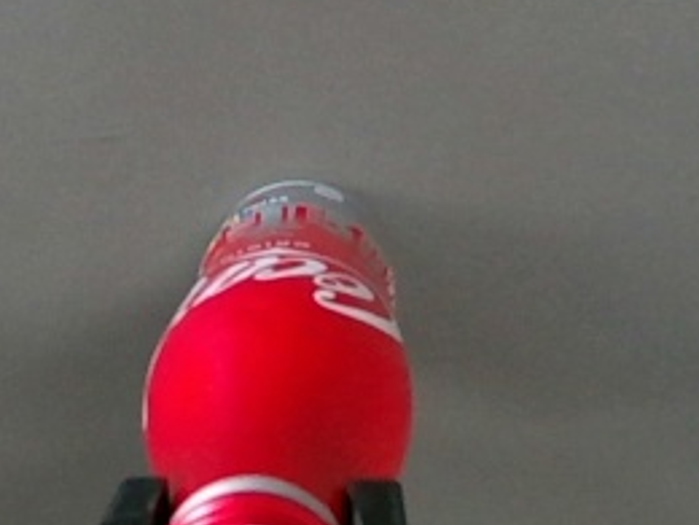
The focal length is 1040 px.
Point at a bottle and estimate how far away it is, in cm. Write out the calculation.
Location: (278, 394)
Edge pixels: (154, 467), (399, 467)
Size in the image = 399 - 154 = 245 px
Real size: about 3.8 cm
Depth = focal length * real size / size in the image = 1040 * 3.8 / 245 = 16.1 cm
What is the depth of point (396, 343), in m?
0.18
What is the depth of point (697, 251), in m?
0.30
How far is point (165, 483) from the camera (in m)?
0.15
